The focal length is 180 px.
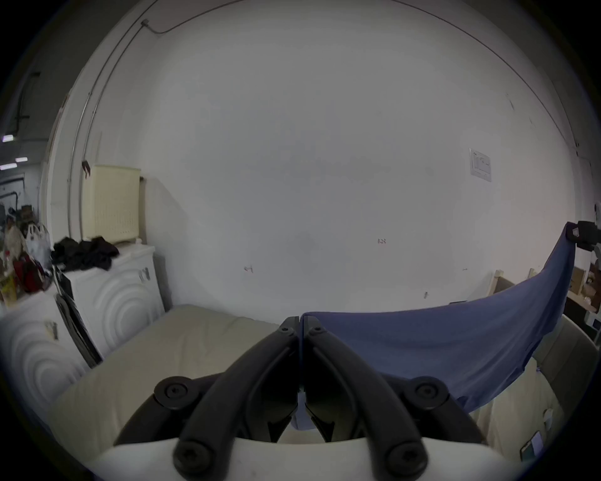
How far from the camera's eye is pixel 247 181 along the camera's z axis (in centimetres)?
81.3

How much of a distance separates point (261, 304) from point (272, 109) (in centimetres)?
103.4

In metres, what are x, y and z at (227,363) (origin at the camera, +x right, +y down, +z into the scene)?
(-0.288, 0.481, 0.553)

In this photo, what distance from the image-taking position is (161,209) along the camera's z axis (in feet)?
2.973

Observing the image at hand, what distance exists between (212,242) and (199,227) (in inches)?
4.72

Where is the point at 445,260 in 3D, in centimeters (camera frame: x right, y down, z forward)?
(80.6, 10.8, 77.4)

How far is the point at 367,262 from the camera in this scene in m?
0.825

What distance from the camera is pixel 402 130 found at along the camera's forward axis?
0.678m

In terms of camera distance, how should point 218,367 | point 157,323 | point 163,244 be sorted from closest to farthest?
point 218,367, point 157,323, point 163,244

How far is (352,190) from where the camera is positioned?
769 mm

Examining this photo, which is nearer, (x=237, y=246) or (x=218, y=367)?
(x=218, y=367)

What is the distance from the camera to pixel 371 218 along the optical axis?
0.784 metres

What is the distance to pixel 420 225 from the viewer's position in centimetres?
76.0

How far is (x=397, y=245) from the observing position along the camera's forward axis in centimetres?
79.2

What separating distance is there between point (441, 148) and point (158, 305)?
6.203 feet

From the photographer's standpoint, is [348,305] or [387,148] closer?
[387,148]

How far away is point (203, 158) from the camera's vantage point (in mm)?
813

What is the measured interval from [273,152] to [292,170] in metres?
0.134

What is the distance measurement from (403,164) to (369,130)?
23.3 cm

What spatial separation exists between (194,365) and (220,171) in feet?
2.969

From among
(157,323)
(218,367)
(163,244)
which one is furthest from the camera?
(163,244)

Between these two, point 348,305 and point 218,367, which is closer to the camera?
point 218,367

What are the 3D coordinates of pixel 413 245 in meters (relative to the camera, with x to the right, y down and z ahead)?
(0.566, 0.021, 0.783)
